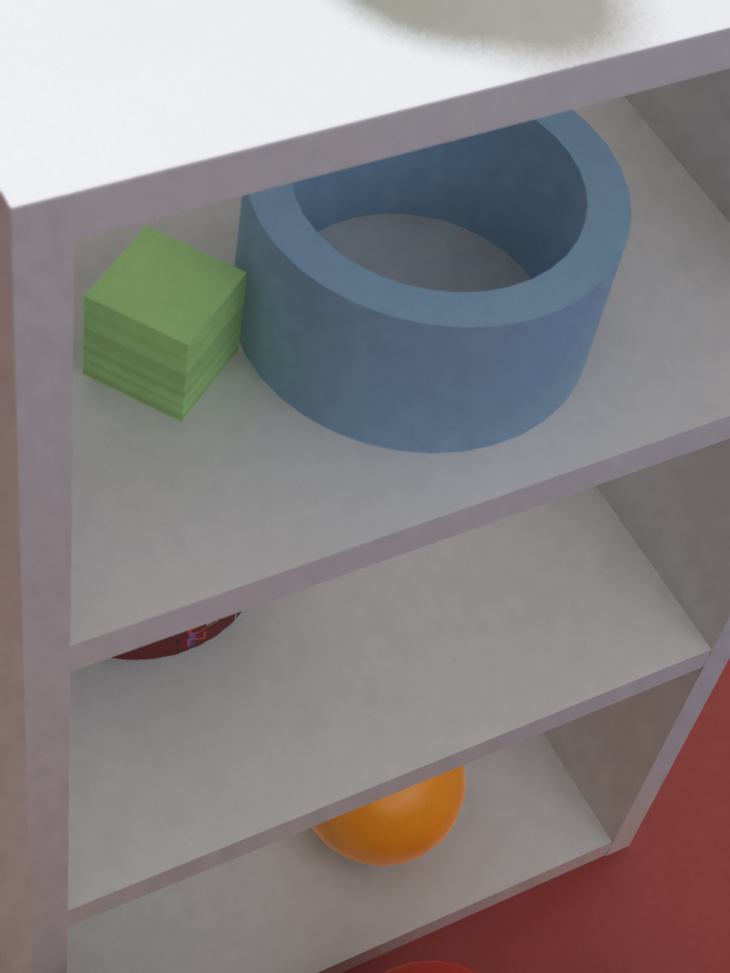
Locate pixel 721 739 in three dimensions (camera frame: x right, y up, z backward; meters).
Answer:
(0.152, -0.108, -0.786)

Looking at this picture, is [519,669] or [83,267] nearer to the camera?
[83,267]

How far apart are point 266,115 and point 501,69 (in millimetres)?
48

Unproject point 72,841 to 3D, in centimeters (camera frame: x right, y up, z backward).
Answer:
(-8.7, -10.6, -55.1)

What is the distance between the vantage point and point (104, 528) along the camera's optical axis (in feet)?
1.47

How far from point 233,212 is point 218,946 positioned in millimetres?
302

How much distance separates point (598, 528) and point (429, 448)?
0.624 ft

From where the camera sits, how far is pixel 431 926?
0.71 meters

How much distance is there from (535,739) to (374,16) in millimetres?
458

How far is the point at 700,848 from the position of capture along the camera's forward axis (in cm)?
75.3

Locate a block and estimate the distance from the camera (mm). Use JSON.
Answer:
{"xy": [163, 322], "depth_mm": 450}

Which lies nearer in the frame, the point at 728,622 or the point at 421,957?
the point at 728,622

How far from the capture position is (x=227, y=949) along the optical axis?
2.257 feet

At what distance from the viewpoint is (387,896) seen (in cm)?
70.9

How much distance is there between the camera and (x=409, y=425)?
0.47m

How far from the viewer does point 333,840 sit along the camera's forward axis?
2.264ft

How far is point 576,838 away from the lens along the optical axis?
2.413ft

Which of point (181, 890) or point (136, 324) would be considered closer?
point (136, 324)
